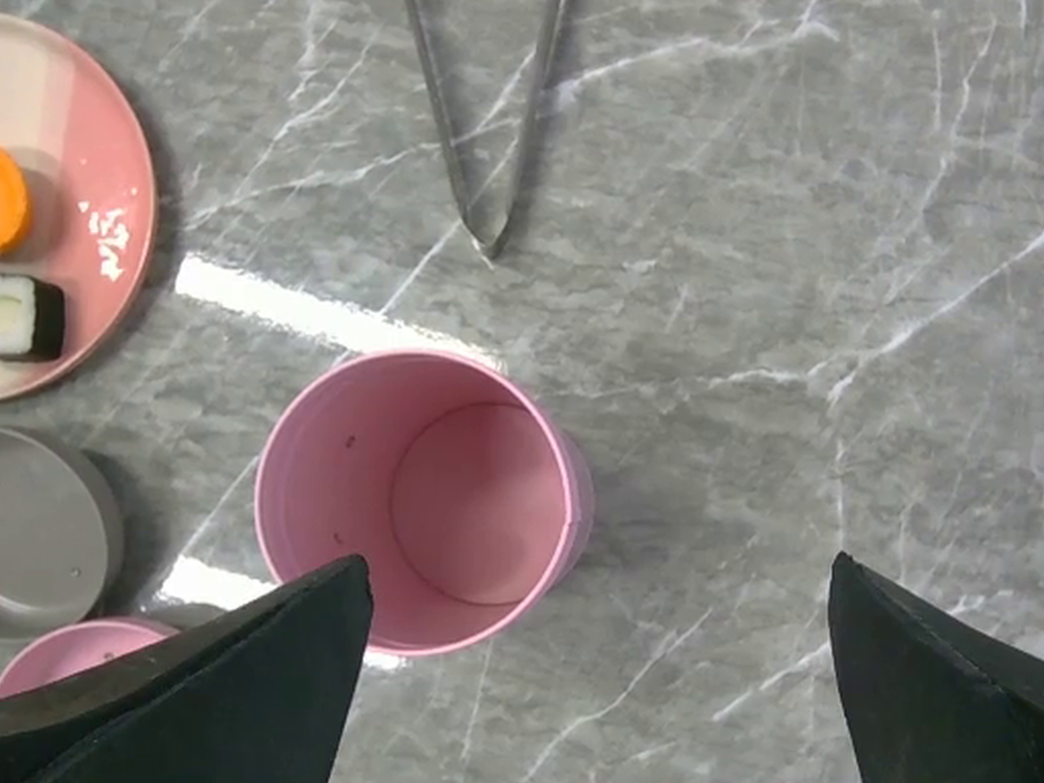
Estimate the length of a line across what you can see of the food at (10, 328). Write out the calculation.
Actual size ≈ 4.2 cm
Edge pixels: (10, 276), (10, 359)
Size in pixels = 359 - 276 = 83 px
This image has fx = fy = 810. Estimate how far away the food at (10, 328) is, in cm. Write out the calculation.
Depth = focal length * actual size / size in pixels = 810 * 4.2 / 83 = 41.0 cm
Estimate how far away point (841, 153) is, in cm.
42.7
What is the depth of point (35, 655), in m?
0.384
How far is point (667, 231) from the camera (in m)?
0.426
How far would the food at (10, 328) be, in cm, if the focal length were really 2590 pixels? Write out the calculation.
Depth = focal length * actual size / size in pixels = 2590 * 4.2 / 83 = 131.1 cm
